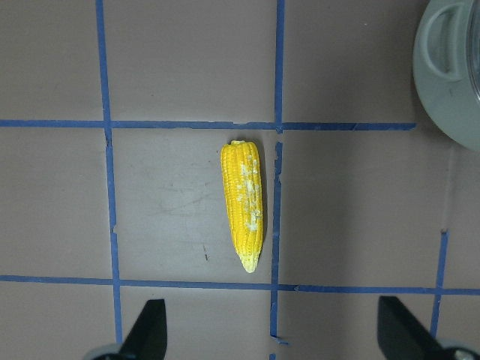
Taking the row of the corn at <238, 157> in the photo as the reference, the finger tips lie below it.
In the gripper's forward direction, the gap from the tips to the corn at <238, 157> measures 11.9 inches.
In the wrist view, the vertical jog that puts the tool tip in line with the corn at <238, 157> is 2.3 inches up.
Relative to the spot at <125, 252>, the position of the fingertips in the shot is lower.
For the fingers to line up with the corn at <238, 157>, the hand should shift 0.7 inches to the left.
